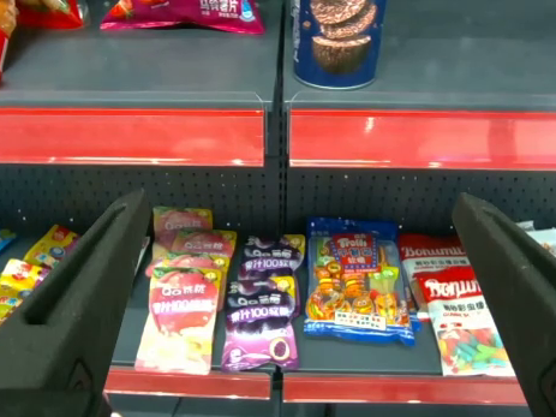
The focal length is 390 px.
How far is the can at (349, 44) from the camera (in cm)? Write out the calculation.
Physical size ~ 6.2 cm
Opposite edges: (294, 44), (380, 44)
Apparent size = 380 - 294 = 86 px
Depth = focal length * physical size / apparent size = 390 * 6.2 / 86 = 28.1 cm
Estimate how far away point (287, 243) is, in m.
0.706
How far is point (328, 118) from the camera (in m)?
0.271
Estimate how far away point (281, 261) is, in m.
0.678
